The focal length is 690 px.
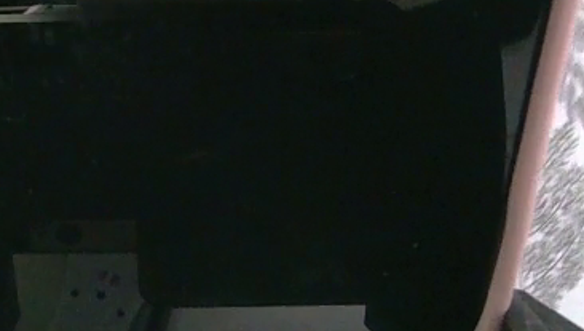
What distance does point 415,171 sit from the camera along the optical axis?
9.3cm

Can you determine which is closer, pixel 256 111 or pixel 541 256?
pixel 256 111

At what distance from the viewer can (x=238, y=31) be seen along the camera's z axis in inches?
3.17

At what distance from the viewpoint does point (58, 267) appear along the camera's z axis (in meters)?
0.09

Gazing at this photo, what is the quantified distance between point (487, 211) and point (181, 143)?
41 millimetres

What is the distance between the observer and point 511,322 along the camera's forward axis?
93mm

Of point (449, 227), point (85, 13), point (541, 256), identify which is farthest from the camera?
point (541, 256)

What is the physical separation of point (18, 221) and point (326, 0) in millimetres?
48

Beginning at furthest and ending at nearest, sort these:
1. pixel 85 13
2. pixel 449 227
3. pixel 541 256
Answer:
pixel 541 256 → pixel 449 227 → pixel 85 13

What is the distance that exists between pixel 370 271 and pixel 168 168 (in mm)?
32

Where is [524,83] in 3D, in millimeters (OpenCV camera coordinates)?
(28, -10, 90)

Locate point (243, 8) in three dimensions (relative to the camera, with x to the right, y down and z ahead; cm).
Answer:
(-0.6, -1.8, 7.9)

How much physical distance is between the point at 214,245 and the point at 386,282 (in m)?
0.03

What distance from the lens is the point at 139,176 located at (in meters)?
0.09

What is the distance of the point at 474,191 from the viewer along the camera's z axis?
0.311 ft

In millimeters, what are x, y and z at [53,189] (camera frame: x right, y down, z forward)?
(-31, 3, 86)

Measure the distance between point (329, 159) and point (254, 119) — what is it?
12 mm

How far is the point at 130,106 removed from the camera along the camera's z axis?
0.08 m

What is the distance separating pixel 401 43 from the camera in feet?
0.28

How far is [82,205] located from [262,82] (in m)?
0.03

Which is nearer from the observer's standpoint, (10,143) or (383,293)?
(10,143)

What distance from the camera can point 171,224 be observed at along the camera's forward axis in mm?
92
